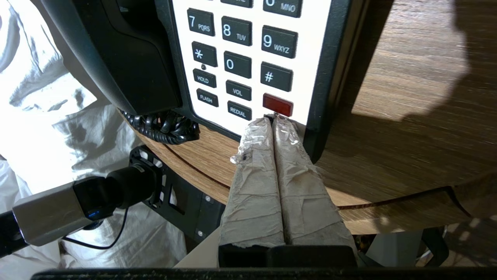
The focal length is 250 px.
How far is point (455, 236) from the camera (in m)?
0.715
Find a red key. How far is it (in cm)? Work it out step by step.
Location: (278, 104)
Endpoints: (263, 99), (292, 110)
Span in pixels = sqrt((292 - 263)^2 + (110 - 99)^2) = 31 px
Real span ≈ 1.4 cm
Distance = focal length * real span / span in pixels = 250 * 1.4 / 31 = 11.3 cm
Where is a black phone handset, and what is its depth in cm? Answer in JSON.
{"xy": [131, 58], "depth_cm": 12.3}
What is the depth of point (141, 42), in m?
0.120
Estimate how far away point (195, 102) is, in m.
0.146
